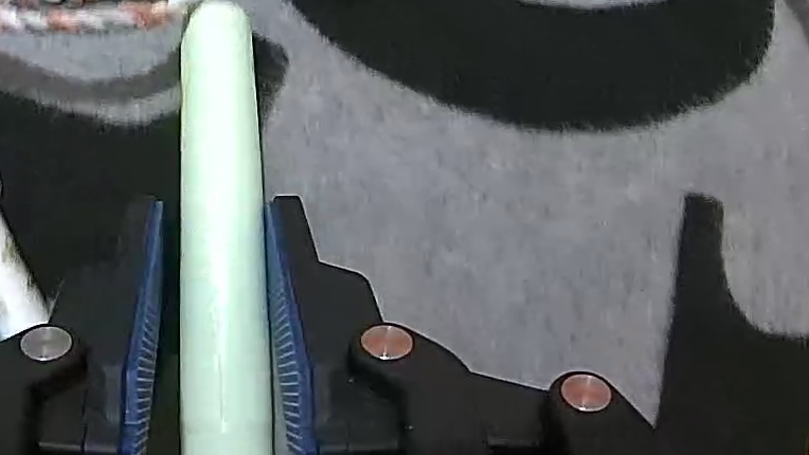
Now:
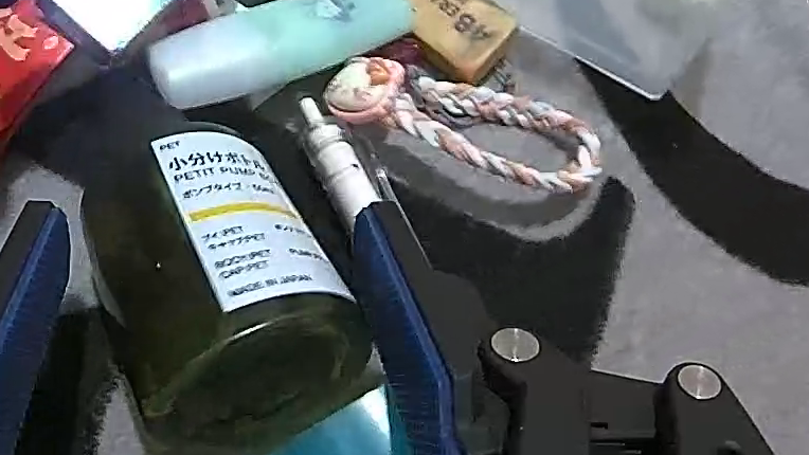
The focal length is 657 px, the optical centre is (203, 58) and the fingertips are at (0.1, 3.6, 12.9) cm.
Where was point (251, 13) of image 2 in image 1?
out of view
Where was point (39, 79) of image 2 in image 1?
out of view
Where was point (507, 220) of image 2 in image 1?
[102, 104]
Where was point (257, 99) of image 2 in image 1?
out of view
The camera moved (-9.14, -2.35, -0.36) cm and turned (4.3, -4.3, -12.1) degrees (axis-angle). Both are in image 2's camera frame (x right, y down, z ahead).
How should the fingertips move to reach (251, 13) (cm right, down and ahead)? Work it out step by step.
Same point in image 1: out of view, so can't triangulate
Estimated depth ≈ 16.6 cm
Right of the camera = (x − centre x) × depth / focal length = (251 − 203) × 16.6 / 657 = 1.2 cm
Down from the camera = (y − centre y) × depth / focal length = (13 − 58) × 16.6 / 657 = -1.1 cm
Offset = (right, down, depth) − fingertips = (1.2, -1.1, 16.6) − (0.1, 3.6, 12.9) = (1.1, -4.7, 3.7) cm
Between the fingers? no
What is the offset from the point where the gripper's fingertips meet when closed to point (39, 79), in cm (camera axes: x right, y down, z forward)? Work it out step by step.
Same point in image 1: out of view, so can't triangulate
Estimated depth ≈ 15.6 cm
Right of the camera = (x − centre x) × depth / focal length = (39 − 203) × 15.6 / 657 = -3.9 cm
Down from the camera = (y − centre y) × depth / focal length = (79 − 58) × 15.6 / 657 = 0.5 cm
Offset = (right, down, depth) − fingertips = (-3.9, 0.5, 15.6) − (0.1, 3.6, 12.9) = (-4.0, -3.1, 2.7) cm
Between the fingers? no
